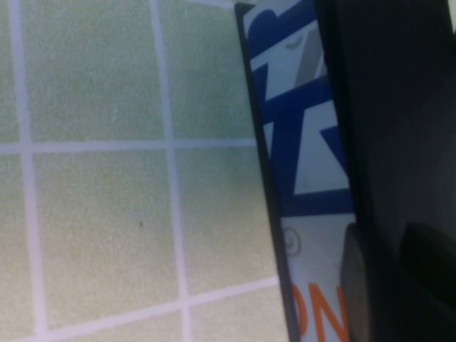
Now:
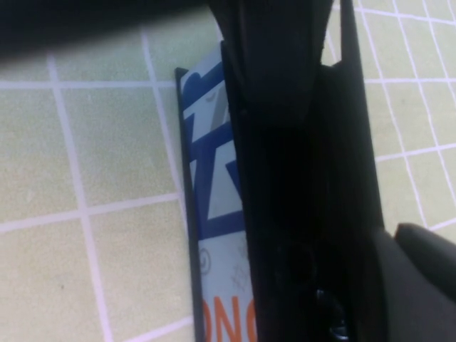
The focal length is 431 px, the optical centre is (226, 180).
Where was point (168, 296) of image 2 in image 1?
[248, 252]
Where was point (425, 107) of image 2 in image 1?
out of view
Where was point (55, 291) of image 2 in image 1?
[133, 227]
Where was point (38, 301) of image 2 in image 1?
[114, 235]
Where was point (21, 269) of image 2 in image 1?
[99, 197]
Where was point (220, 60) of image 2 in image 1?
out of view
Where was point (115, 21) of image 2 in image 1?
out of view
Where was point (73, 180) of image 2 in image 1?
[162, 105]
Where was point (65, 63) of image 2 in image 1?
out of view
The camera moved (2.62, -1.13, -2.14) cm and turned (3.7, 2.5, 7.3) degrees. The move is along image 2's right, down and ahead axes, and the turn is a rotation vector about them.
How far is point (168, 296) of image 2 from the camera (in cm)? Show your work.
In image 1: (248, 252)
Lens distortion: small
With the camera's turn undone = (248, 252) rotated by (-3.7, -2.5, -7.3) degrees = (240, 279)
Disparity in x = 240 - 168 = 72 px
Pixels from centre = 240 - 226 = 14 px
Depth = (focal length * move right - pixels from centre * move ahead) / disparity = (431 * 2.62 - 14 * (-2.14)) / 72 = (1129.22 - (-29.96)) / 72 = 1159.18 / 72 = 16.1 cm
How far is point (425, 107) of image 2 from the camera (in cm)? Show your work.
In image 1: out of view, so can't triangulate
Estimated depth ≈ 30.0 cm
